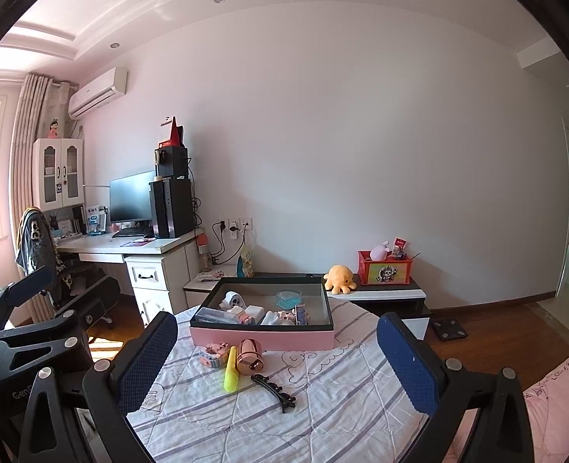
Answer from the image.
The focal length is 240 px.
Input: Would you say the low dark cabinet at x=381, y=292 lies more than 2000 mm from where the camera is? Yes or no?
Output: no
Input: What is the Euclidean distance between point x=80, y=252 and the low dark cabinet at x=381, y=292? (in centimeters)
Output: 207.4 cm
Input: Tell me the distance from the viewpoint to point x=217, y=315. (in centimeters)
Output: 44.7 cm
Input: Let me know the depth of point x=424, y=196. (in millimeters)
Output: 1459 mm
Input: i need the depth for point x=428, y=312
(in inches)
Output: 47.9 in
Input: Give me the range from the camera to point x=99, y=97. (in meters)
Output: 1.485 m
